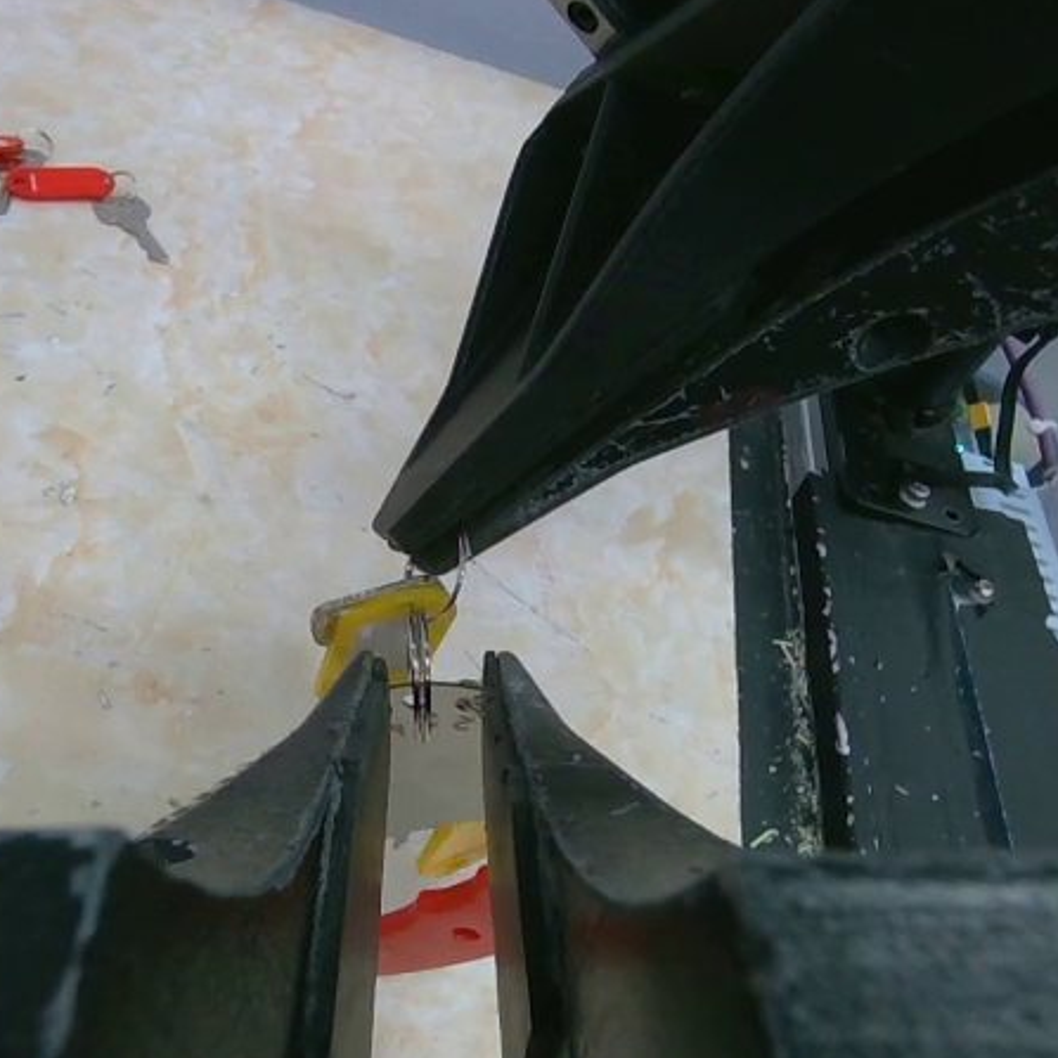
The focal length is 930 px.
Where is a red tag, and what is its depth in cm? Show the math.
Pixel: (31, 183)
Edge pixels: (8, 183), (114, 183)
Size in pixels = 114 - 8 = 106 px
Physical size ≈ 4.8 cm
Distance from the camera = focal length * physical size / size in pixels = 930 * 4.8 / 106 = 42.1 cm
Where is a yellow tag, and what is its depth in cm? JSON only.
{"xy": [368, 621], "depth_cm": 15.7}
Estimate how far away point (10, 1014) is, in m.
0.031
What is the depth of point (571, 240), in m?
0.139
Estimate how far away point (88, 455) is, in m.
0.352
